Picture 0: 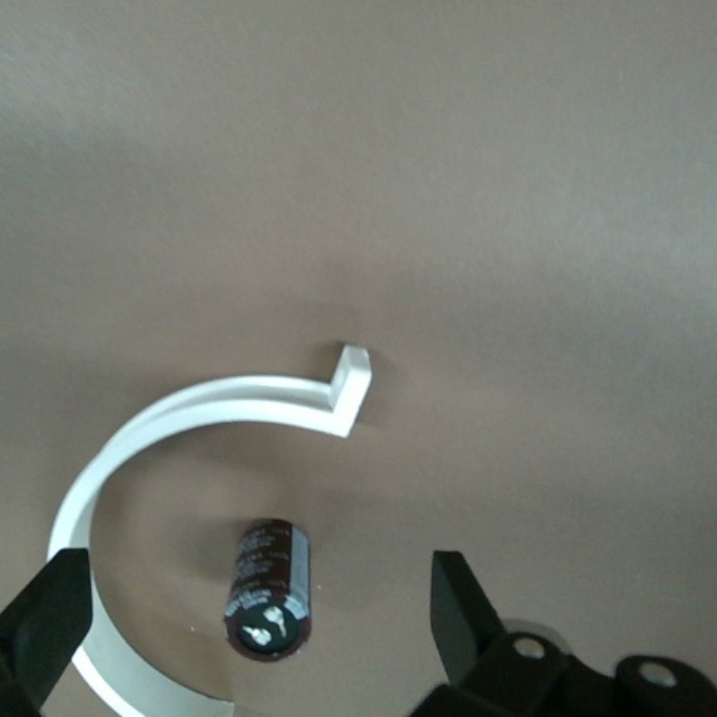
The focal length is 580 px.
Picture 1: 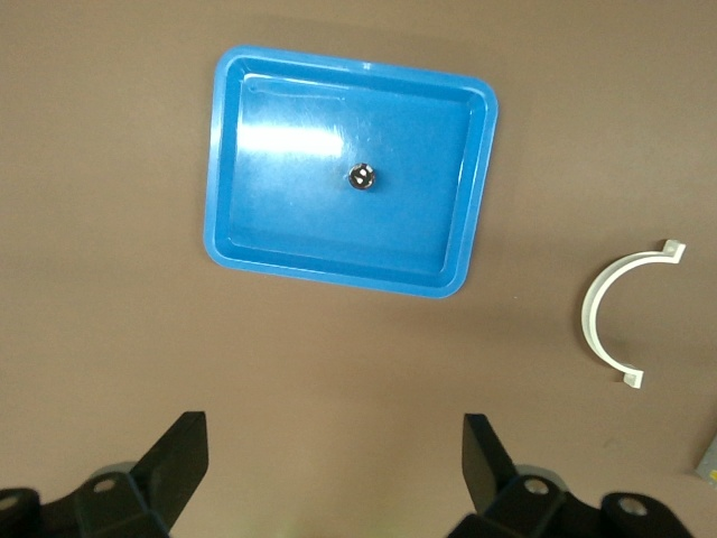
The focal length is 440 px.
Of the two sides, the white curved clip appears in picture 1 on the right.
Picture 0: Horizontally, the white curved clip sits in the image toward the left.
